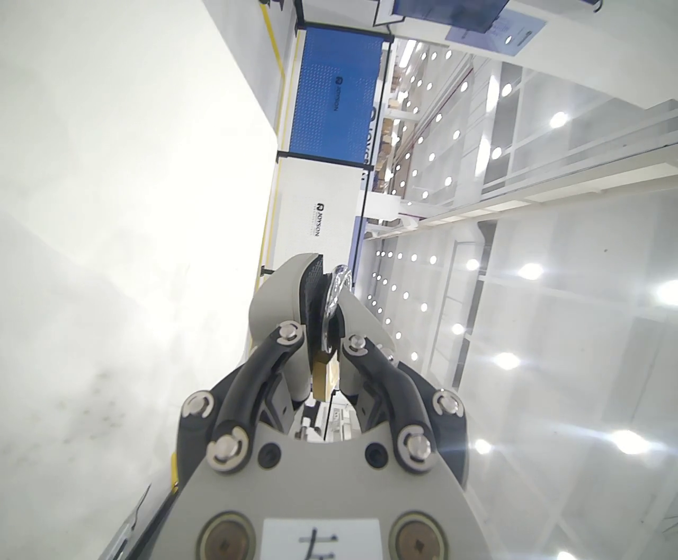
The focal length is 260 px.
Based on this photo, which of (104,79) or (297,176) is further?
(297,176)

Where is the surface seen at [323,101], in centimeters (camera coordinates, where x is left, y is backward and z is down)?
(6.5, -279.6, -202.3)

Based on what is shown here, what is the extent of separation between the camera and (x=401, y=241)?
7.31m

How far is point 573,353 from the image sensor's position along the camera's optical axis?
11.478 ft

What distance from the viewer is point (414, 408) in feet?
0.22

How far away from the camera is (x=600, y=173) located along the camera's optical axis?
3.09 m

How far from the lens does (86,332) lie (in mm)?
191

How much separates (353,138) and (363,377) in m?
3.25

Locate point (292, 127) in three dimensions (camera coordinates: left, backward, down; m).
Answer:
(0.431, -2.864, -1.761)

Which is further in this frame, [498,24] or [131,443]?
[498,24]

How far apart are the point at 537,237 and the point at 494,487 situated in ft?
14.53

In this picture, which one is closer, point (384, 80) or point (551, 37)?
point (551, 37)

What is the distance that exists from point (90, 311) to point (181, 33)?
264mm

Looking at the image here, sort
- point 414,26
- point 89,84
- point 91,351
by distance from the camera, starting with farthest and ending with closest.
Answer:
1. point 414,26
2. point 91,351
3. point 89,84

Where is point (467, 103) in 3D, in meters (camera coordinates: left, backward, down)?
(-3.041, -5.332, -3.888)

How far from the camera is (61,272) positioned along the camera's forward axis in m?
0.16

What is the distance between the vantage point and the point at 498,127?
4.80 m

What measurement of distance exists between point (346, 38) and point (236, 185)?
3.35 metres

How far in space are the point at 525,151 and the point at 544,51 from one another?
255.8 centimetres

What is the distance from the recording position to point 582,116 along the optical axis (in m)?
3.41

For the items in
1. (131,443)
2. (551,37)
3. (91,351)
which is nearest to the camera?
(91,351)

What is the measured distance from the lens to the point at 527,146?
166.30 inches

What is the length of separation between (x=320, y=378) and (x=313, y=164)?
3.15m
